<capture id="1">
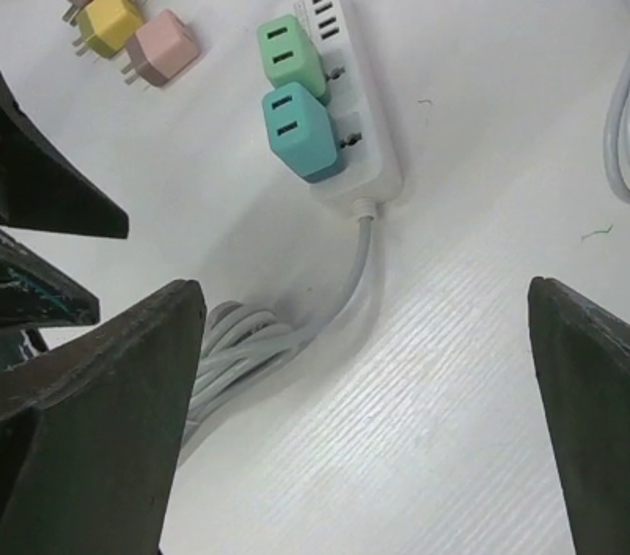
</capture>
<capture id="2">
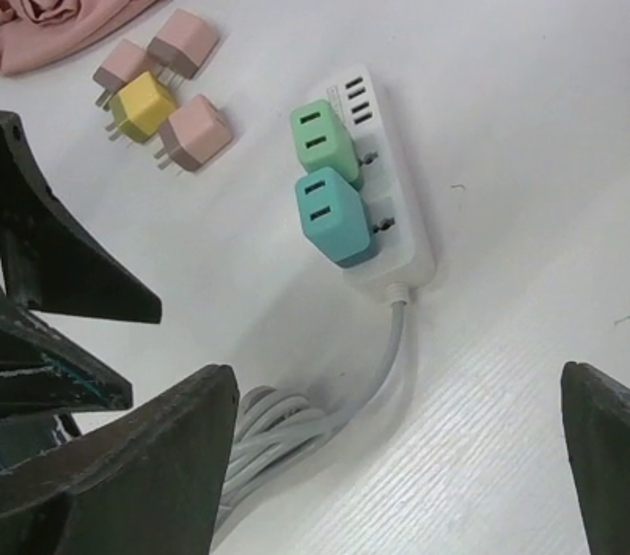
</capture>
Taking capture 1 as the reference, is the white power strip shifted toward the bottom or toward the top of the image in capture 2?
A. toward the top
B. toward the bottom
B. toward the bottom
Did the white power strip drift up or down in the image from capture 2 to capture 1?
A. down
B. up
B. up
